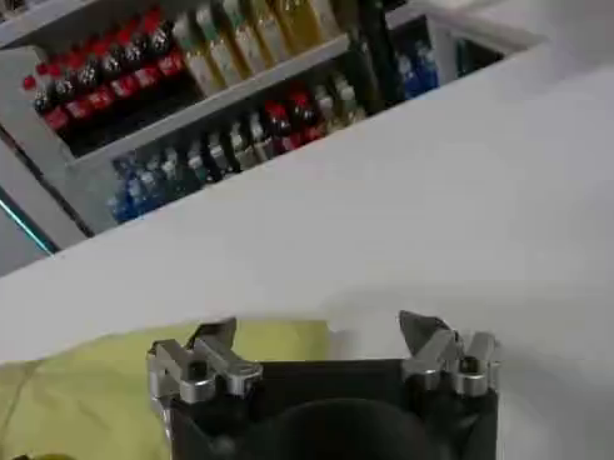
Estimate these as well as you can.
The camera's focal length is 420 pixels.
Pixel (94, 163) and the green T-shirt located at (68, 388) sit about 104.3 cm from each other.
Pixel (362, 138) and pixel (612, 180) sit about 25.8 cm from each other.
Pixel (213, 211) and pixel (587, 100) sit about 39.2 cm from each other.
